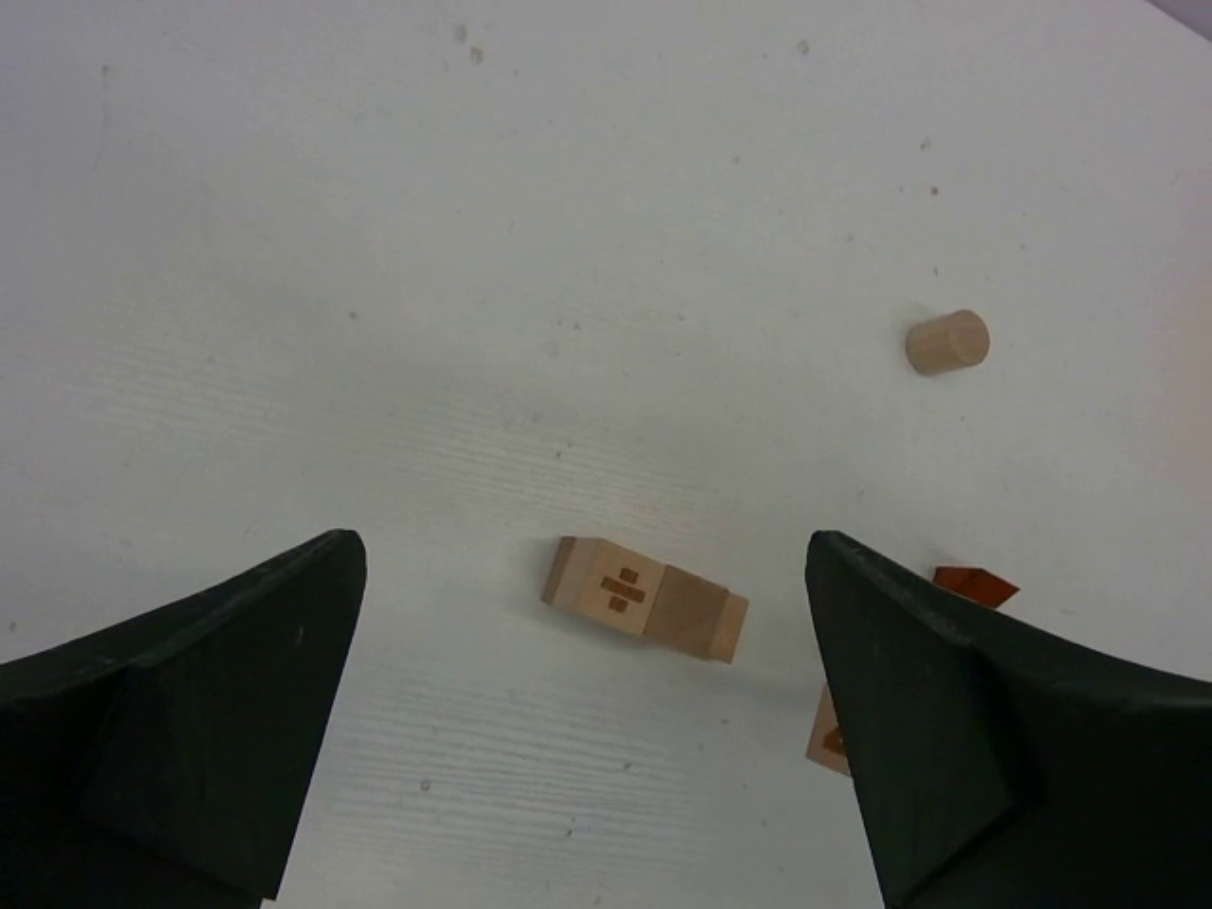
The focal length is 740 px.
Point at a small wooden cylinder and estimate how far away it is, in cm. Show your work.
Position in the image: (949, 341)
Edge pixels: (941, 317), (954, 370)
Apparent span = sqrt((954 - 941)^2 + (370 - 317)^2) = 55 px
Actual span: about 2.9 cm
Depth = focal length * actual span / apparent span = 740 * 2.9 / 55 = 39.0 cm
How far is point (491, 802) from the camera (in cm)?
30.0
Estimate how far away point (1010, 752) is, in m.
0.08
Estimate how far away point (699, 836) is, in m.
0.33
